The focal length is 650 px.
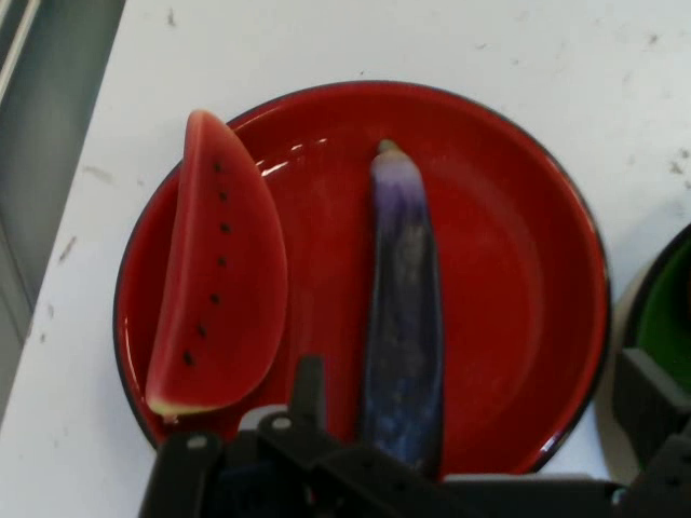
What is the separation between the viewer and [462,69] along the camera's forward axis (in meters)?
0.406

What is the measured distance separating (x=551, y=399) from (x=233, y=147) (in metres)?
0.190

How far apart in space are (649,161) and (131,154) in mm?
306

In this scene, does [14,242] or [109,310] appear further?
[14,242]

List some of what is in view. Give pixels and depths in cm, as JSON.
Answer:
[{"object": "eggplant", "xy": [404, 324], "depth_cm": 29.9}]

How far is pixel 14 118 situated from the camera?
0.442 m

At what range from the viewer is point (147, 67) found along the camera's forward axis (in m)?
0.443

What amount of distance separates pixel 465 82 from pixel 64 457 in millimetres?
309

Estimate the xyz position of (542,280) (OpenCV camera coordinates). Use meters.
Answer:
(0.099, 0.011, 0.330)

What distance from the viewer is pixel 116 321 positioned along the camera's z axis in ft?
1.064

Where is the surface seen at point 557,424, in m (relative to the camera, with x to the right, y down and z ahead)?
(0.090, 0.071, 0.280)

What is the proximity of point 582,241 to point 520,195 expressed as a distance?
0.044 m

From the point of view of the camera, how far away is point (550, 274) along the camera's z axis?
0.327 meters

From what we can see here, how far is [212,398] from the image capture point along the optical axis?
280 millimetres

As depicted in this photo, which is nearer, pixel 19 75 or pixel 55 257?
pixel 55 257

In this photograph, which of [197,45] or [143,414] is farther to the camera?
[197,45]

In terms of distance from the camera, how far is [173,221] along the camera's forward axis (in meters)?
0.345

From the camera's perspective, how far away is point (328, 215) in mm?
368
